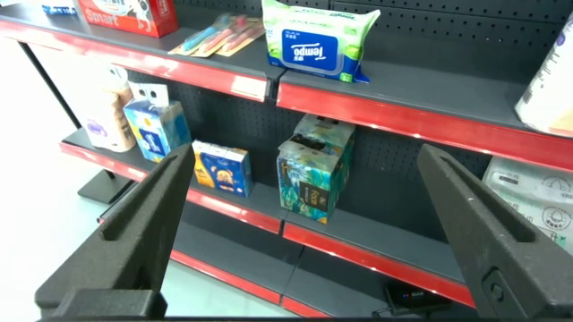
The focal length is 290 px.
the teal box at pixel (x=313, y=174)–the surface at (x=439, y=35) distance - 37.6 centimeters
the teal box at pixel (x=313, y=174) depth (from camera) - 61.9 centimeters
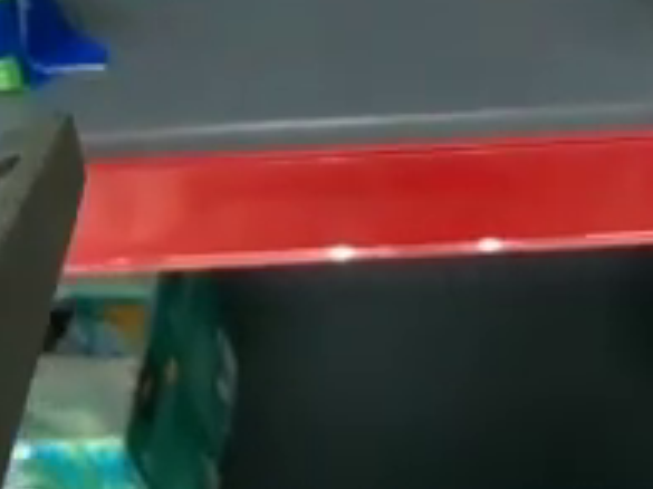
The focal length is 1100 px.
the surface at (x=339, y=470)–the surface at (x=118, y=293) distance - 20.6 centimeters
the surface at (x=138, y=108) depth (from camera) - 37.3 centimeters
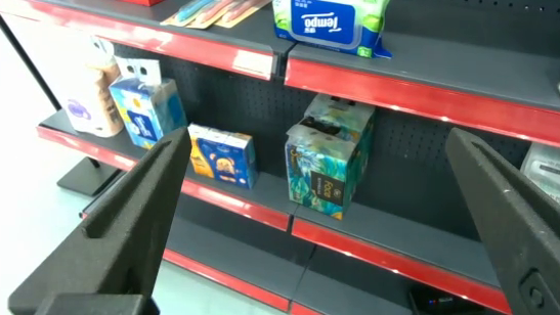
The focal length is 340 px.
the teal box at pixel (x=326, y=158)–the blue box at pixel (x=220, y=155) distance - 24.3 centimeters
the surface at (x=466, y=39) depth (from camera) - 49.0 centimeters
